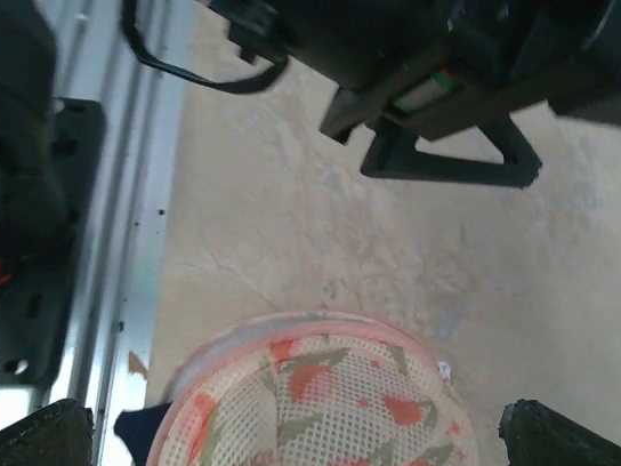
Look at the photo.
end effector lateral offset to the navy fabric at (137, 427) ... 8.1 cm to the left
the navy fabric at (137, 427) ahead of fingertips along the gripper's axis ... 9.6 cm
the navy fabric at (137, 427) offset above or below gripper aim (wrist camera) ... 9.8 cm down
